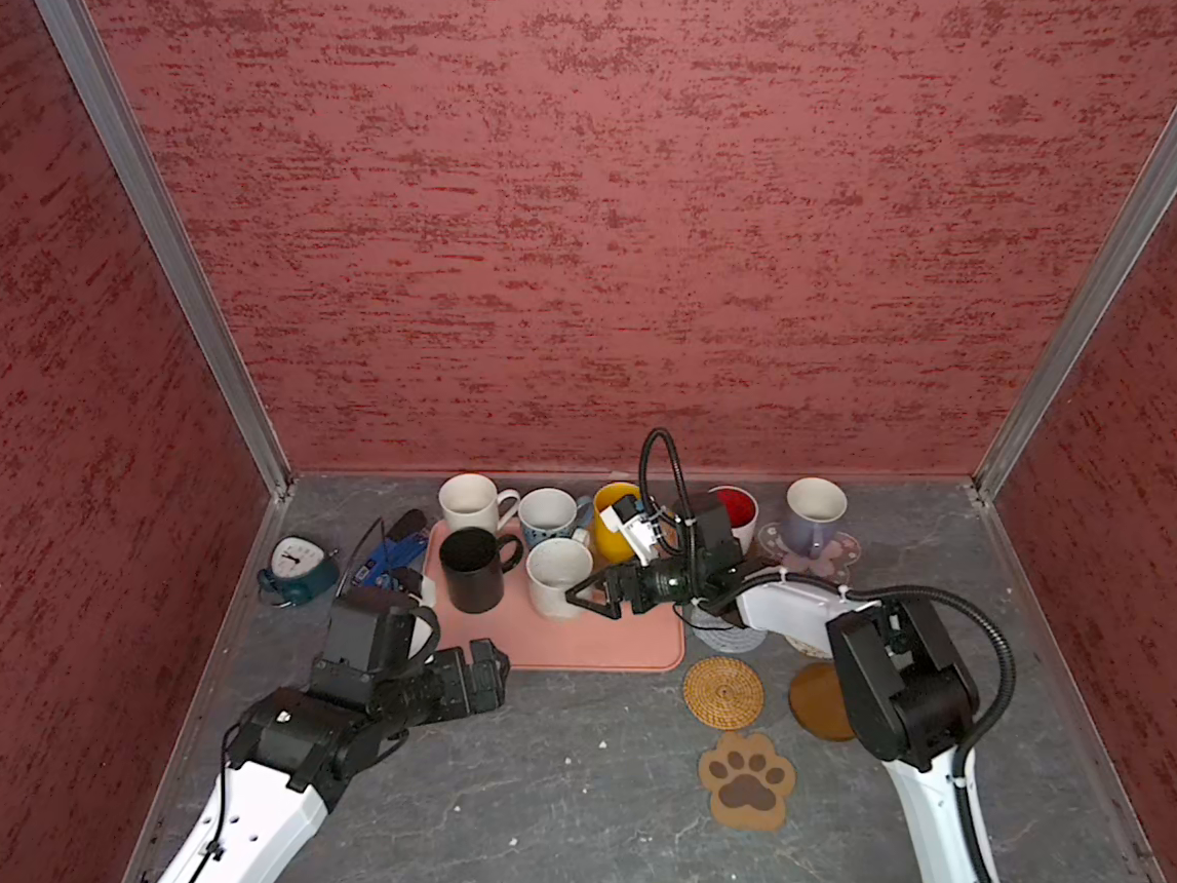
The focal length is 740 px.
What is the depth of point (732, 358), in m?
1.08
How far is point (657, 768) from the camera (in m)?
0.93
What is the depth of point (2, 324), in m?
0.70
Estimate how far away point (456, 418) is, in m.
1.18
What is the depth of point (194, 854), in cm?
45.9
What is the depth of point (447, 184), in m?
0.89
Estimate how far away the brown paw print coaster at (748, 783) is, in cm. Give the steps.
Edges: (748, 732), (748, 834)
Real size ≈ 12.2 cm
Apparent size = 834 − 732 = 102 px
Distance = focal length × real size ÷ apparent size = 740 × 12.2 ÷ 102 = 88.5 cm
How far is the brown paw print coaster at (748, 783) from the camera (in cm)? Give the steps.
Edges: (699, 783), (797, 783)
Real size ≈ 12.1 cm
Apparent size = 797 − 699 = 98 px
Distance = focal length × real size ÷ apparent size = 740 × 12.1 ÷ 98 = 91.4 cm
